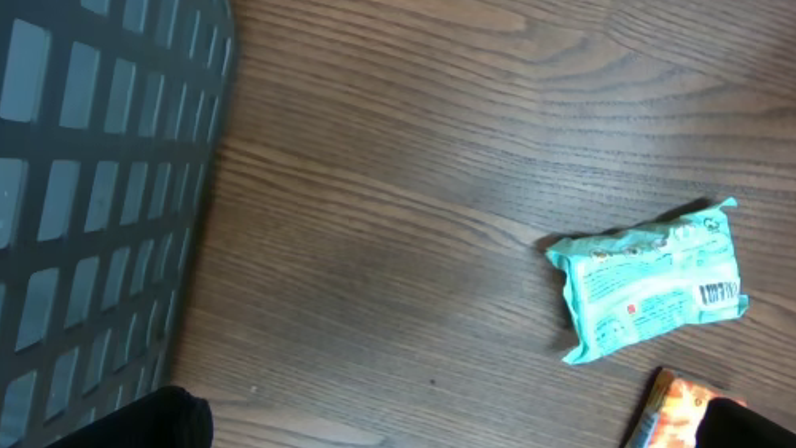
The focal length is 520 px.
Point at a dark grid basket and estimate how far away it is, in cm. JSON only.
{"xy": [88, 29], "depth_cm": 15.7}
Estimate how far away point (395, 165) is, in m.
0.326
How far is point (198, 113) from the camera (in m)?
0.258
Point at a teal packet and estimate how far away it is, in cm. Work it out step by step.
Position in the image: (653, 276)
Endpoints: (637, 227), (662, 332)
Size in the image = sqrt((662 - 637)**2 + (332 - 227)**2) = 108 px
Real size ~ 6.8 cm
Depth = focal length * real size / size in the image = 520 * 6.8 / 108 = 32.7 cm
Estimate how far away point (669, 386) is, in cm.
32.4
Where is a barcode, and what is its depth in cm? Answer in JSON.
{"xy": [717, 292], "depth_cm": 31.8}
